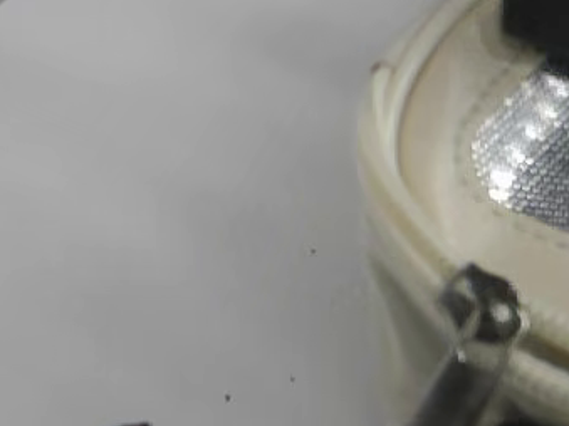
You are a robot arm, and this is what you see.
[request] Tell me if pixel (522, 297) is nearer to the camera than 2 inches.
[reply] Nope
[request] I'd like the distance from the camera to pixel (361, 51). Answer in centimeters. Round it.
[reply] 31 centimeters
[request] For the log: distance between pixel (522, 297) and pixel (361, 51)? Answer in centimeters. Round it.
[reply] 22 centimeters
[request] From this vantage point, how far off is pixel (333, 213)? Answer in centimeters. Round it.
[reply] 27 centimeters
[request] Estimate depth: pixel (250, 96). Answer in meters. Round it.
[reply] 0.30 meters
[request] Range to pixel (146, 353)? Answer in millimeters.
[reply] 242 millimeters
